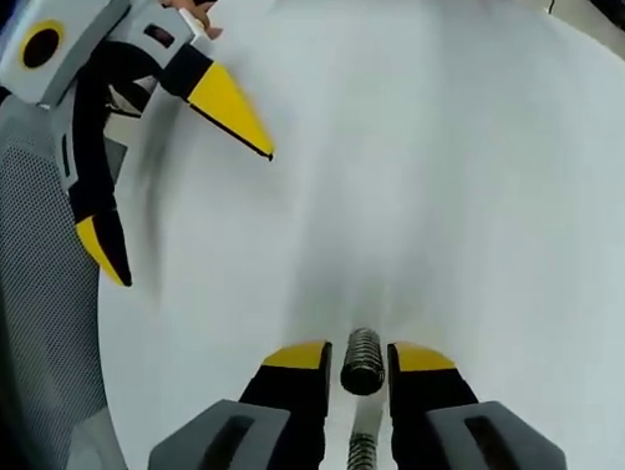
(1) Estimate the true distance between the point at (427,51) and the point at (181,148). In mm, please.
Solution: 213 mm
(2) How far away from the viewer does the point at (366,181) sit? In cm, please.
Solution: 15 cm
